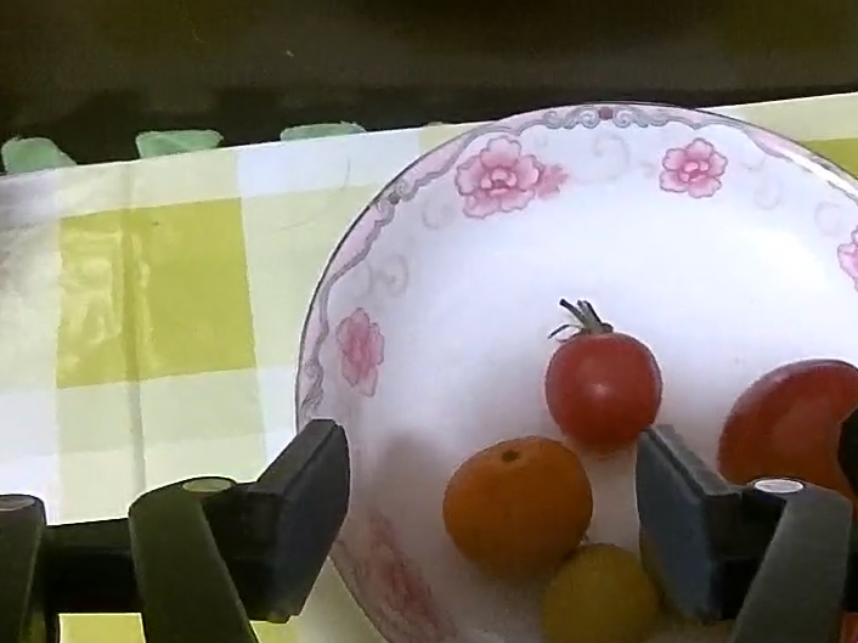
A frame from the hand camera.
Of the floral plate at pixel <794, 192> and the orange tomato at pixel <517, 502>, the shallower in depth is the orange tomato.
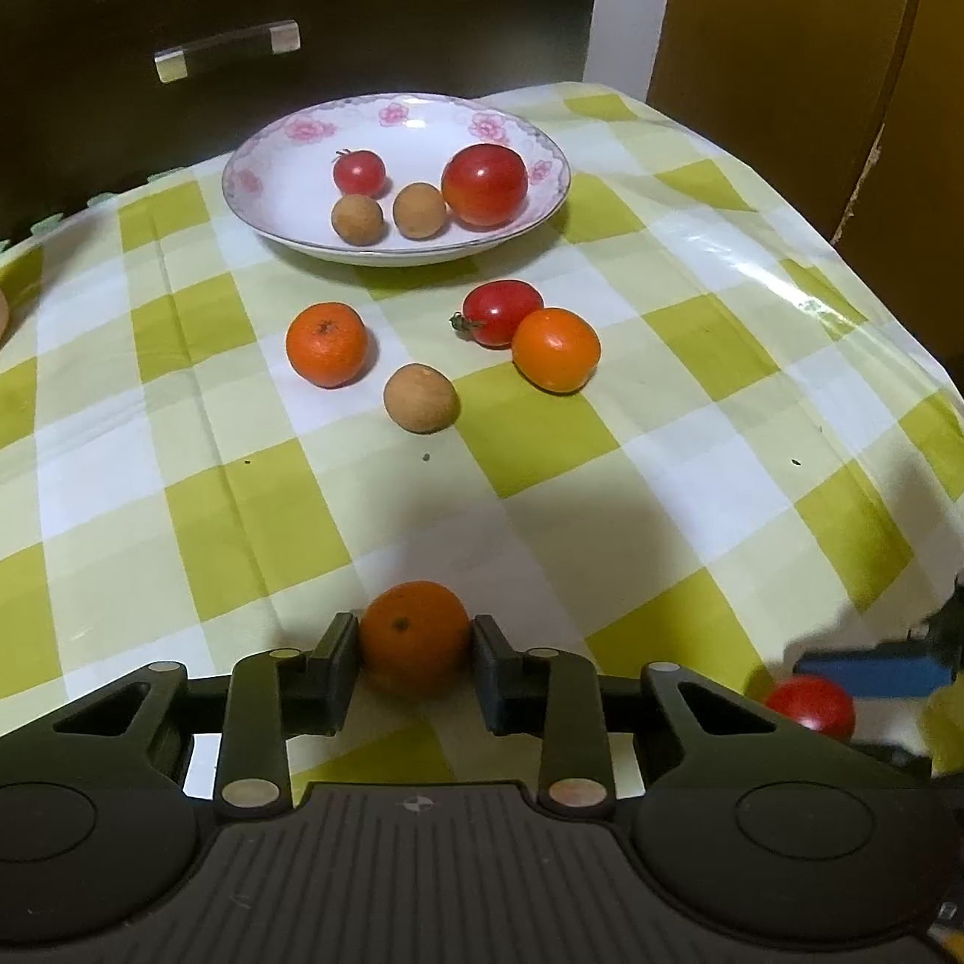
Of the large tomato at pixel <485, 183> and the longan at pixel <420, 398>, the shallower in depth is the longan.
